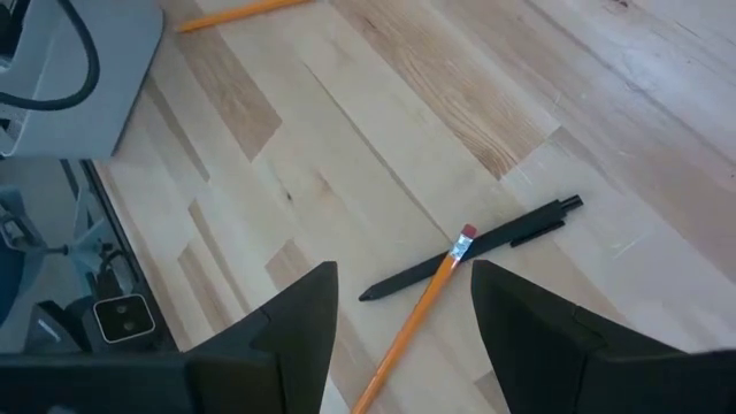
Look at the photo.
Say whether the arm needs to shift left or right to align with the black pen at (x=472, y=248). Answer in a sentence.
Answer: Relative to my fingers, the black pen at (x=472, y=248) is on my right.
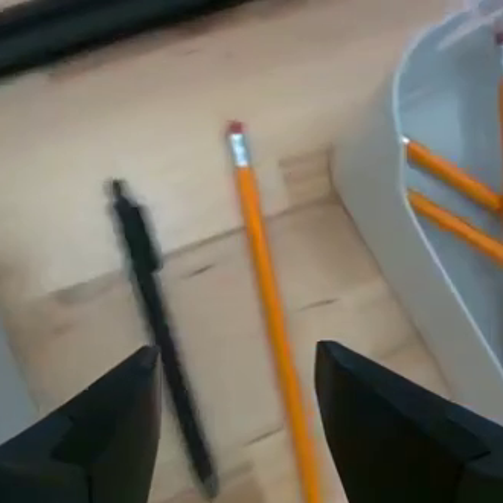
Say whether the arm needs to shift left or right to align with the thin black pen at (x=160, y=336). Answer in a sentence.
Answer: Relative to my fingers, the thin black pen at (x=160, y=336) is on my left.
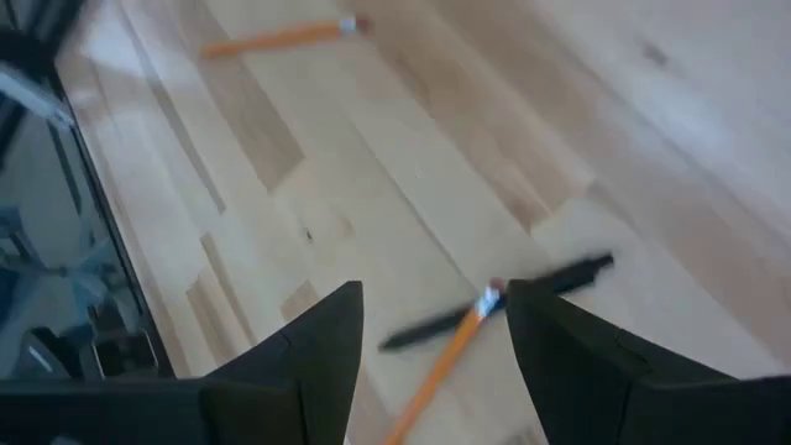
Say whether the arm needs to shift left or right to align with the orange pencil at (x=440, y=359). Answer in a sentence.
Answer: Relative to my fingers, the orange pencil at (x=440, y=359) is on my right.
